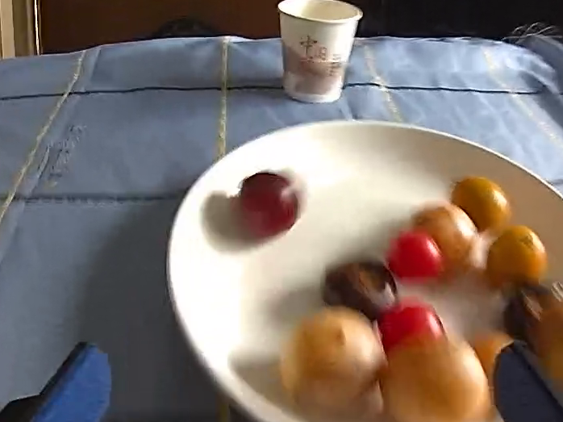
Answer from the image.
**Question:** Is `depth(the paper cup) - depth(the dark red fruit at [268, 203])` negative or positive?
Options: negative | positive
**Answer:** positive

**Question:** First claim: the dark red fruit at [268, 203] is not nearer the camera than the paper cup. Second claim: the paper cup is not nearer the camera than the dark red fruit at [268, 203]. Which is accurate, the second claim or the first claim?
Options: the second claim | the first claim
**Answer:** the second claim

